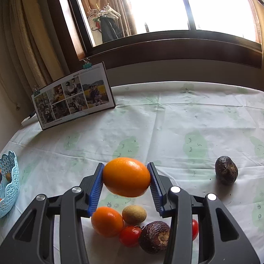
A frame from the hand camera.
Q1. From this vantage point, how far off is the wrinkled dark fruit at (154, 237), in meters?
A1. About 0.085 meters from the camera.

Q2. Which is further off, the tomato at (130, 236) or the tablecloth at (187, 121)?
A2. The tablecloth is the more distant one.

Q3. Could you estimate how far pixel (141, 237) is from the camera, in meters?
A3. I'd say 0.090 meters.

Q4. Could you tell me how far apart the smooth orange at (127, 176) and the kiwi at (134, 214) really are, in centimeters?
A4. I get 6.3 centimeters.

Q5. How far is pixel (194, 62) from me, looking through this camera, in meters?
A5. It's 0.517 meters away.

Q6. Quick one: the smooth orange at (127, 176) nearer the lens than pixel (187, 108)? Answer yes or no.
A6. yes

